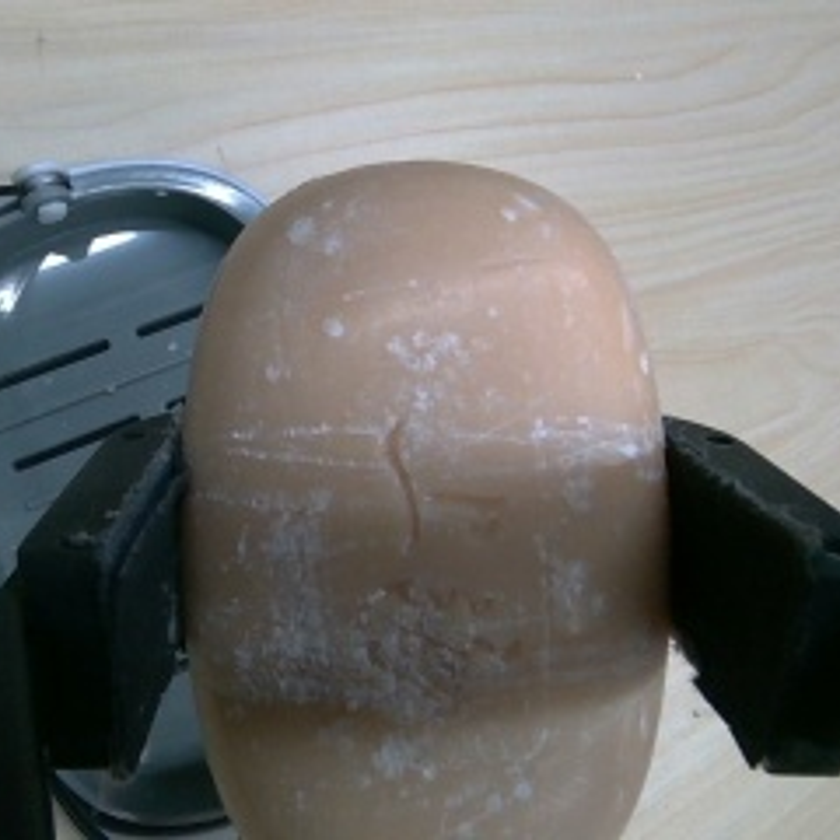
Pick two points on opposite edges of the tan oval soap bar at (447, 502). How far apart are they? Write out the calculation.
True span ~ 5.3 cm
Endpoints: (187, 502), (663, 502)
Span in the image = 663 - 187 = 476 px
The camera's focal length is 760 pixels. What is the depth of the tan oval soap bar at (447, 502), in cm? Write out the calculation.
Depth = focal length * true span / span in the image = 760 * 5.3 / 476 = 8.5 cm
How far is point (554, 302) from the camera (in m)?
0.082
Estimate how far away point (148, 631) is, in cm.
7.6
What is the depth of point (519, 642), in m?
0.079
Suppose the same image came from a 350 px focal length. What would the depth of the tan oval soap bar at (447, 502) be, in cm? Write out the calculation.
Depth = focal length * true span / span in the image = 350 * 5.3 / 476 = 3.9 cm
